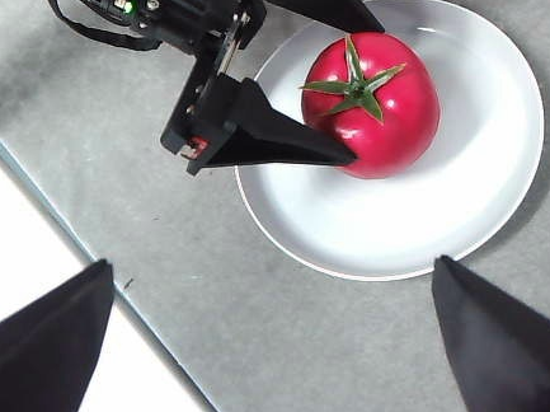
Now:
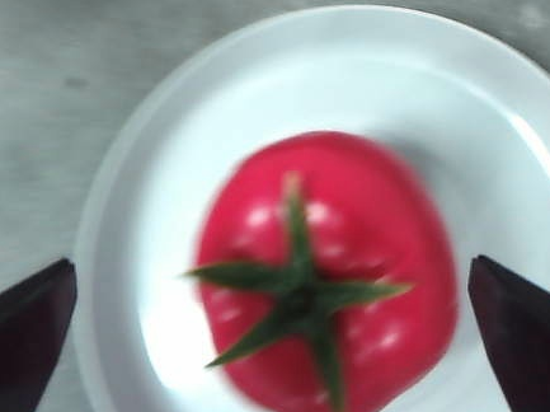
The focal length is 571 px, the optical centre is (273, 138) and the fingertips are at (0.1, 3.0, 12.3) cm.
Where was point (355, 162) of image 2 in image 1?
[381, 39]
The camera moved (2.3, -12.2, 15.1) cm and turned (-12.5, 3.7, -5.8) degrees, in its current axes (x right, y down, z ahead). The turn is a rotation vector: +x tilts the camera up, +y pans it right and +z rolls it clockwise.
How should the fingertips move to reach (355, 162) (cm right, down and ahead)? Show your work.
Same point in image 1: (381, 39)
Lens distortion: small
Corrected for the turn = (381, 39) rotated by (12.5, -3.7, 5.8) degrees = (365, -84)
Disparity in y = -84 − 162 = -246 px
Pixels from centre = -84 − 138 = -222 px
Depth = (focal length × move down − pixels from centre × move ahead) ÷ disparity = (571 × (-12.2) − (-222) × 15.1) ÷ (-246) = (-6966.2 − (-3352.2)) ÷ (-246) = -3614 ÷ (-246) = 14.7 cm
Right of the camera = (x − centre x) × depth ÷ focal length = (355 − 273) × 14.7 ÷ 571 = 2.1 cm
Down from the camera = (y − centre y) × depth ÷ focal length = (162 − 138) × 14.7 ÷ 571 = 0.6 cm
From the fingertips = (right, down, depth) − fingertips = (2.1, 0.6, 14.7) − (0.1, 3.0, 12.3) = (2.0, -2.4, 2.4) cm
Would closing now pinch that exact spot? no
